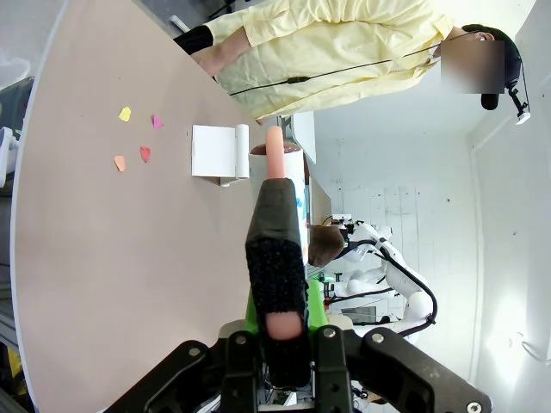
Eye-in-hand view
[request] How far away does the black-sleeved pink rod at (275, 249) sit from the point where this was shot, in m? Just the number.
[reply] 0.095
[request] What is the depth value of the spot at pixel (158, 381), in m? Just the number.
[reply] 0.084
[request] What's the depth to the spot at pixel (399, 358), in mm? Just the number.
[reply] 91
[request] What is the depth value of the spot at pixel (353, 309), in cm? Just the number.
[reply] 301.2
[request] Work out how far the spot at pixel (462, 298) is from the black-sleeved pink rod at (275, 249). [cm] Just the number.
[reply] 410.5
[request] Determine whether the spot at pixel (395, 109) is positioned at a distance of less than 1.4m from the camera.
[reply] No
